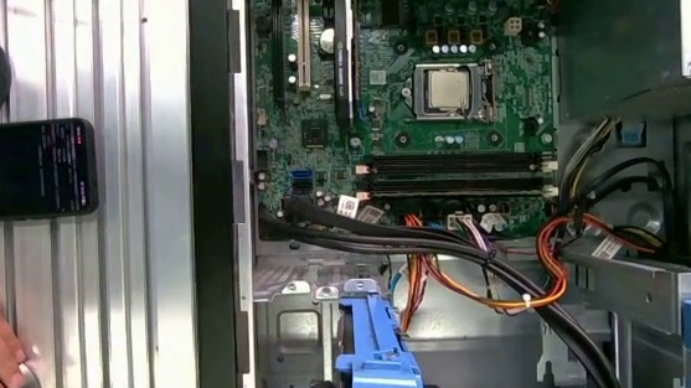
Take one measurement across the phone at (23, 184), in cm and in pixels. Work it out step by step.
Actual size: about 7.9 cm
Edge pixels: (20, 122), (25, 219)
Size in pixels = sqrt((25 - 20)^2 + (219 - 122)^2) = 97 px
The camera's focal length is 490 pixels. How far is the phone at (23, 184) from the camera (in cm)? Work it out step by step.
Depth = focal length * actual size / size in pixels = 490 * 7.9 / 97 = 39.9 cm
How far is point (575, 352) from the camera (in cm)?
30.6
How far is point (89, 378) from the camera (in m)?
0.413
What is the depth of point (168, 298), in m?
0.412
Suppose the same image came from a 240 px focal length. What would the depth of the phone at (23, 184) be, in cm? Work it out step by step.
Depth = focal length * actual size / size in pixels = 240 * 7.9 / 97 = 19.5 cm
